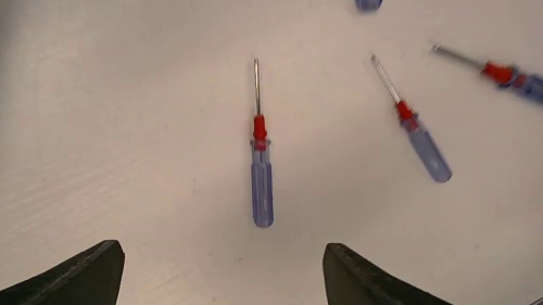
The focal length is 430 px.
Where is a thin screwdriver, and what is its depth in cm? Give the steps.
Pixel: (261, 168)
Edges: (257, 59), (263, 227)
Apparent span = √((263 - 257)² + (227 - 59)²) = 168 px
Physical span ≈ 12.7 cm
Distance from the camera = focal length · physical span / apparent span = 430 · 12.7 / 168 = 32.5 cm
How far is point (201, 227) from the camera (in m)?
0.331
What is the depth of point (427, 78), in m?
0.351
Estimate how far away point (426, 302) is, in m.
0.091
